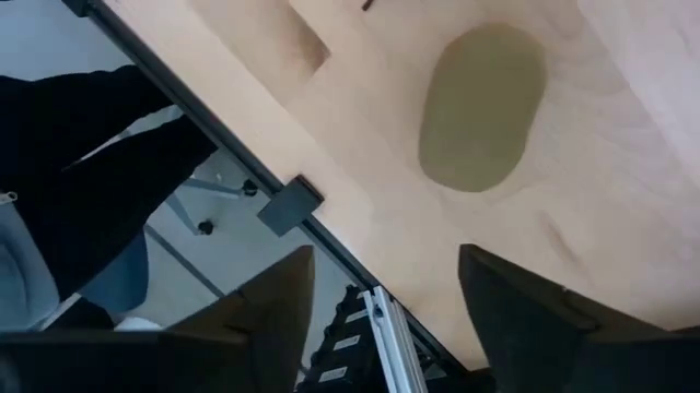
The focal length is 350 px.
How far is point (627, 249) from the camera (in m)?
0.183
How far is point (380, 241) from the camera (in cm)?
24.0
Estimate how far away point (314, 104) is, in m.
0.200
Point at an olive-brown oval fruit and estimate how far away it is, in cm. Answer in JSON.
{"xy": [480, 107], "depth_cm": 13.1}
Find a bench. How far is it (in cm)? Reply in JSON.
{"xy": [656, 197], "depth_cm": 16.4}
